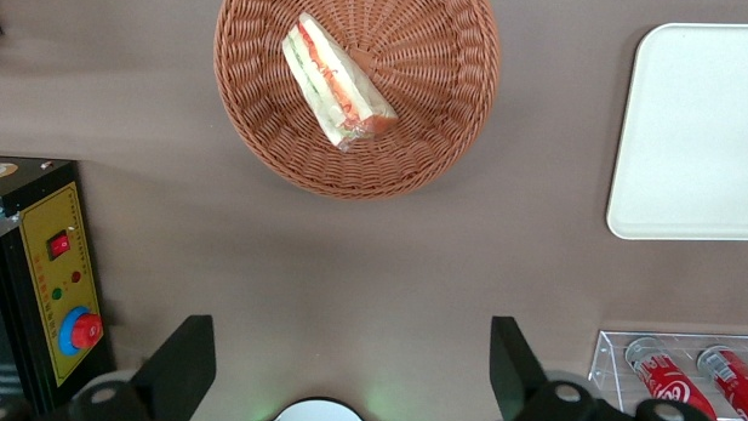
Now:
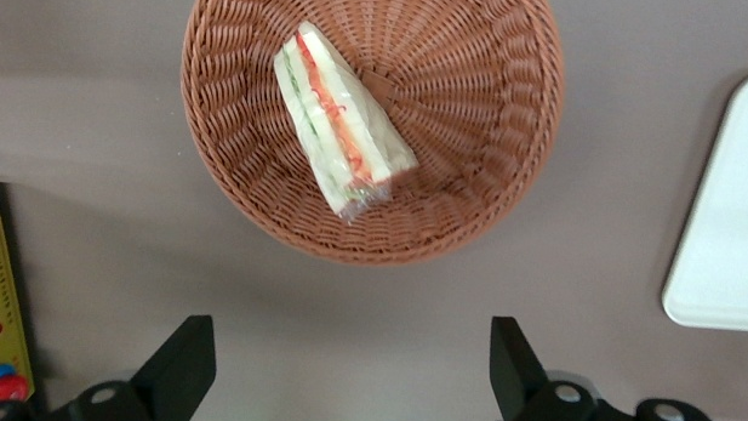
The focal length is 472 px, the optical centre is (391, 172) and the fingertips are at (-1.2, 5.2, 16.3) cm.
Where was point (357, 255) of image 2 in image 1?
[355, 192]
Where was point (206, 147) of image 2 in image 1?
[235, 113]
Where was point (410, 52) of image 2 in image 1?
[384, 31]
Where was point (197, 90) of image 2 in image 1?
[226, 69]
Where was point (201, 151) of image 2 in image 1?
[231, 116]
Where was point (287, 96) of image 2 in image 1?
[294, 68]
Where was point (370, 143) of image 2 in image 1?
[356, 93]
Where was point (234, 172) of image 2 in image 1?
[257, 133]
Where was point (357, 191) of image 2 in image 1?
[349, 127]
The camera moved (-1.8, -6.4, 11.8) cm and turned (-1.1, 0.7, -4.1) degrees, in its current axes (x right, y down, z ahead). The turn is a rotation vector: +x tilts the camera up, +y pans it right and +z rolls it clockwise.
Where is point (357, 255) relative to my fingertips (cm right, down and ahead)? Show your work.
Match in image 1: (355, 192)
Lens distortion: small
Without the rotation = (355, 192) rotated by (1.1, -0.7, 4.1) degrees = (348, 180)
Shift in y = 180 - 255 = -75 px
Pixels from centre = 180 - 172 = 8 px
Depth = (focal length × move down - pixels from centre × move ahead) / shift = (472 × (-6.4) - 8 × 11.8) / (-75) = (-3020.8 - 94.4) / (-75) = -3115.2 / (-75) = 41.5 cm
Right of the camera = (x - centre x) × depth / focal length = (357 - 391) × 41.5 / 472 = -3.0 cm
Down from the camera = (y - centre y) × depth / focal length = (255 - 172) × 41.5 / 472 = 7.3 cm
Offset = (right, down, depth) - fingertips = (-3.0, 7.3, 41.5) - (-1.2, 5.2, 16.3) = (-1.8, 2.1, 25.2) cm
Would closing now pinch that exact spot? no
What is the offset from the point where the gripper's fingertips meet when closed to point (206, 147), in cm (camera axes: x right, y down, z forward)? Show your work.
Match in image 1: (235, 113)
Lens distortion: small
Without the rotation = (235, 113) rotated by (1.1, -0.7, 4.1) degrees = (233, 92)
Shift in y = 92 - 147 = -55 px
Pixels from centre = 92 - 172 = -80 px
Depth = (focal length × move down - pixels from centre × move ahead) / shift = (472 × (-6.4) - (-80) × 11.8) / (-55) = (-3020.8 - (-944)) / (-55) = -2076.8 / (-55) = 37.8 cm
Right of the camera = (x - centre x) × depth / focal length = (206 - 391) × 37.8 / 472 = -14.8 cm
Down from the camera = (y - centre y) × depth / focal length = (147 - 172) × 37.8 / 472 = -2.0 cm
Offset = (right, down, depth) - fingertips = (-14.8, -2.0, 37.8) - (-1.2, 5.2, 16.3) = (-13.6, -7.2, 21.5) cm
Would closing now pinch that exact spot? no
